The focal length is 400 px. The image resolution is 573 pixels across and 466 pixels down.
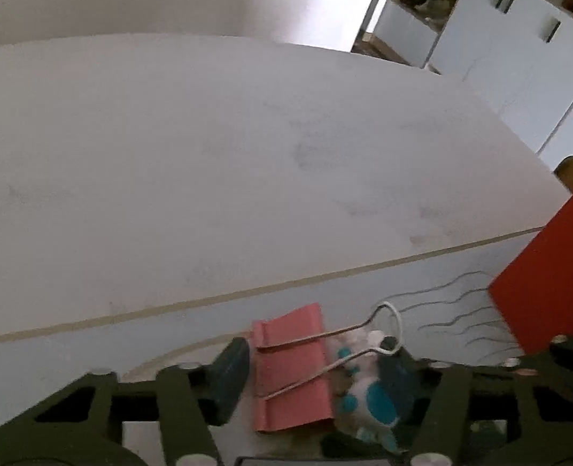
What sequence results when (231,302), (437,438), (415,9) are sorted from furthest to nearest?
(415,9) → (231,302) → (437,438)

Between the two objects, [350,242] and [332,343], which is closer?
[332,343]

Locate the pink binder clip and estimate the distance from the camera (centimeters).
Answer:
(292, 368), 14.8 centimeters

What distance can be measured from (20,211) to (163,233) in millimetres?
80

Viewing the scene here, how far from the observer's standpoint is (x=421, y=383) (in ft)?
0.33

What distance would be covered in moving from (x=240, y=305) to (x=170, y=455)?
11.9 centimetres

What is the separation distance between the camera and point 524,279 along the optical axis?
205 millimetres

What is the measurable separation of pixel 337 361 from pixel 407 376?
0.04 metres

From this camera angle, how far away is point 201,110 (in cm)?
27.1

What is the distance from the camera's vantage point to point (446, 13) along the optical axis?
2.12 metres

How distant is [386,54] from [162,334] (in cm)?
279.4

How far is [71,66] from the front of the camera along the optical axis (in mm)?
269

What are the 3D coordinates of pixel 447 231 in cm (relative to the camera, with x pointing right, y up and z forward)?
(11.0, 0.1, 26.1)

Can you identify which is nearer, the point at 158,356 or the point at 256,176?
the point at 158,356

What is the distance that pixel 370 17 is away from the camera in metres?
2.53

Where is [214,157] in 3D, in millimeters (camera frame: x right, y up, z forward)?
(-44, 46, 242)

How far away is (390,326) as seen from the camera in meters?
0.19

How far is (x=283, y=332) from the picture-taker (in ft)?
0.53
